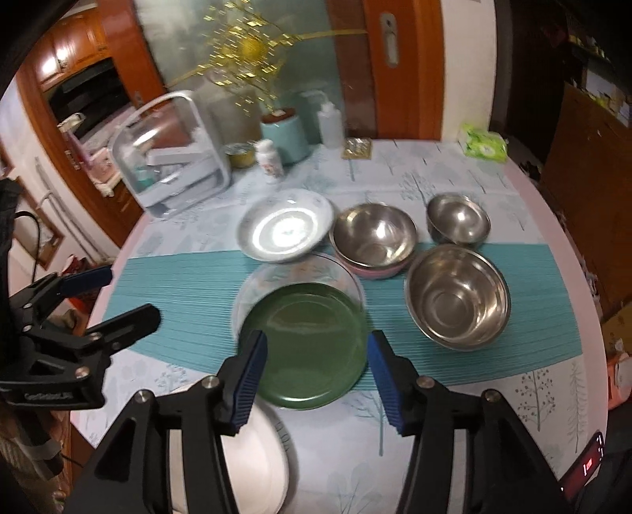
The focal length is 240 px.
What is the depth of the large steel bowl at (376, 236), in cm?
33.1
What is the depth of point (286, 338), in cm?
31.9
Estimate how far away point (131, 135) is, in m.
0.381
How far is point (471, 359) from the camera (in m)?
0.255
